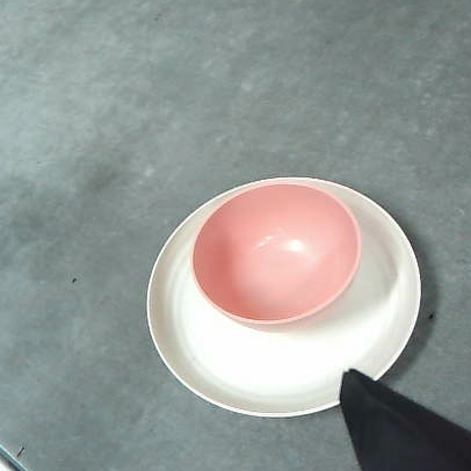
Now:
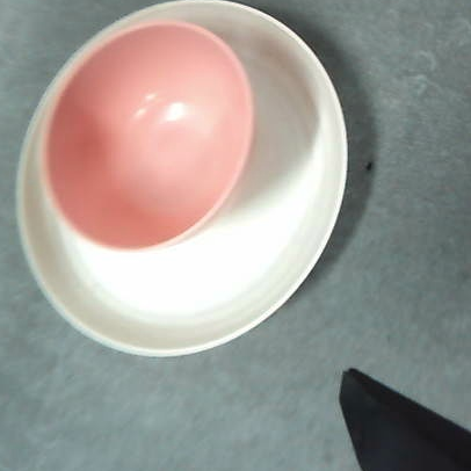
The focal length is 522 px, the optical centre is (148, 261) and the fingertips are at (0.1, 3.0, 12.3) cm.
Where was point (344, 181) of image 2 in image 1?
[415, 319]
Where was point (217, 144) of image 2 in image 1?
[322, 272]
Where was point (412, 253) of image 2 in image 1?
[459, 383]
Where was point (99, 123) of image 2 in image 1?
[233, 239]
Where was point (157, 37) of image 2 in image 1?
[293, 193]
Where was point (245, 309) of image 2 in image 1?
[322, 397]
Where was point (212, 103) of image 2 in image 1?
[325, 245]
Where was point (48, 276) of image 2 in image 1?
[158, 340]
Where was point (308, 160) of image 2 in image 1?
[384, 303]
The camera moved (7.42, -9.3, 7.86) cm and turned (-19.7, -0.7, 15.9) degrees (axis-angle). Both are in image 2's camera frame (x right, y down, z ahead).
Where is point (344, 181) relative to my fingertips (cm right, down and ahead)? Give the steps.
Match in image 1: (415, 319)
Lens distortion: small
Corrected for the turn = (415, 319) rotated by (19.7, 0.7, -15.9) degrees = (416, 57)
Disparity in y = 57 - 181 = -124 px
Pixels from centre = 57 - 261 = -204 px
Depth = (focal length · move down - pixels from centre · move ahead) / disparity = (522 · (-9.3) - (-204) · 7.86) / (-124) = (-4854.6 - (-1603.44)) / (-124) = -3251.16 / (-124) = 26.2 cm
Right of the camera = (x - centre x) · depth / focal length = (344 - 148) · 26.2 / 522 = 9.8 cm
Down from the camera = (y - centre y) · depth / focal length = (181 - 261) · 26.2 / 522 = -4.0 cm
From the fingertips = (right, down, depth) - fingertips = (9.8, -4.0, 26.2) - (0.1, 3.0, 12.3) = (9.7, -7.0, 13.9) cm
If I closed now, would that point be between the fingertips? no
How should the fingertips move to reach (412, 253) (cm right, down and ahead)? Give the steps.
Match in image 1: (459, 383)
Lens distortion: small
Corrected for the turn = (459, 383) rotated by (19.7, 0.7, -15.9) degrees = (467, 111)
Disparity in y = 111 - 253 = -142 px
Pixels from centre = 111 - 261 = -150 px
Depth = (focal length · move down - pixels from centre · move ahead) / disparity = (522 · (-9.3) - (-150) · 7.86) / (-142) = (-4854.6 - (-1179)) / (-142) = -3675.6 / (-142) = 25.9 cm
Right of the camera = (x - centre x) · depth / focal length = (412 - 148) · 25.9 / 522 = 13.1 cm
Down from the camera = (y - centre y) · depth / focal length = (253 - 261) · 25.9 / 522 = -0.4 cm
From the fingertips = (right, down, depth) - fingertips = (13.1, -0.4, 25.9) - (0.1, 3.0, 12.3) = (13.0, -3.4, 13.6) cm
If I closed now, would that point be between the fingertips? no
